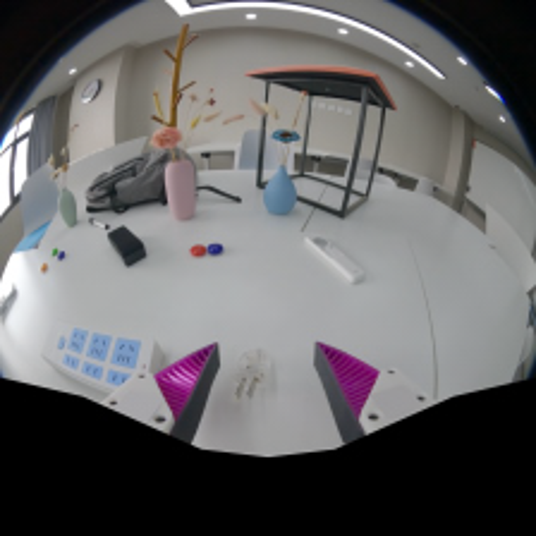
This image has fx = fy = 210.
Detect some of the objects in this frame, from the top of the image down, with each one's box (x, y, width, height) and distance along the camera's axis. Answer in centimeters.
- gray backpack: [86, 151, 84, 62]; 52.8 cm
- pink vase: [165, 160, 31, 60]; 43.5 cm
- blue vase: [263, 165, 34, 50]; 51.6 cm
- black rectangular box: [108, 227, 38, 39]; 34.8 cm
- white remote control: [304, 237, 60, 45]; 41.4 cm
- dark blue round object: [208, 244, 15, 12]; 38.6 cm
- red round object: [189, 244, 17, 12]; 38.2 cm

